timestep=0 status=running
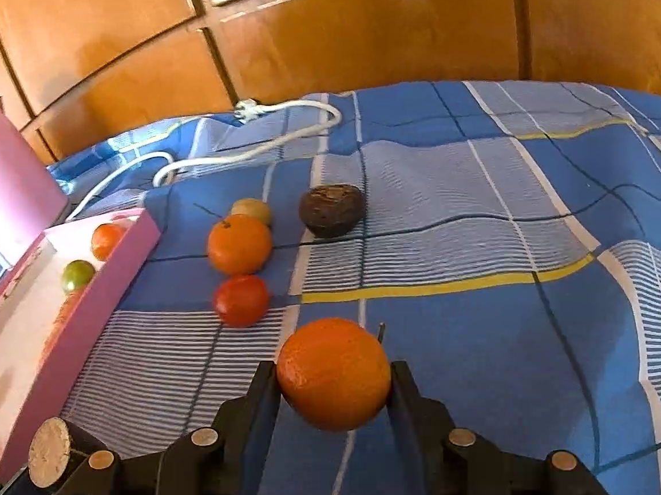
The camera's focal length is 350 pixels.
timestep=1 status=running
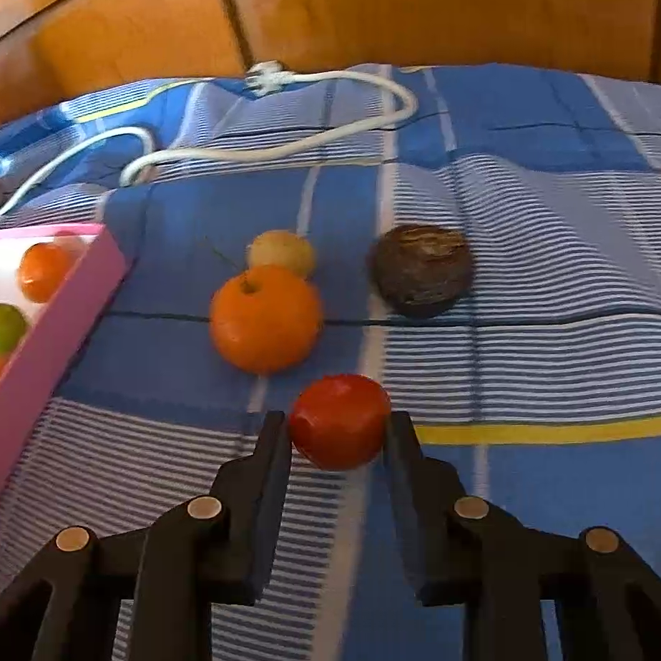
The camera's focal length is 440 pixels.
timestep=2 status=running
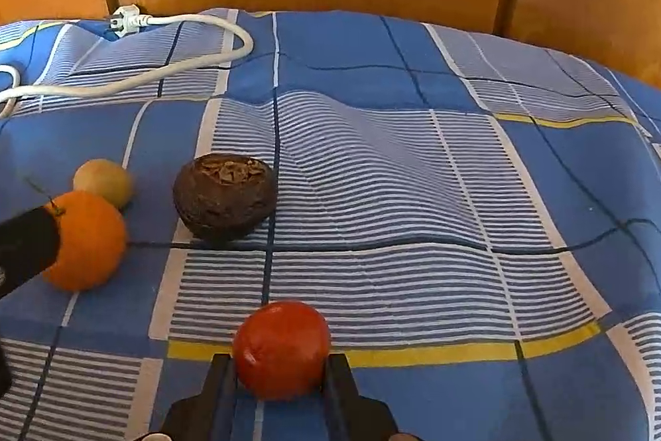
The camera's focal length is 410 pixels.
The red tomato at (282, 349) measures 3cm across.
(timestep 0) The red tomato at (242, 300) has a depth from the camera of 18cm.
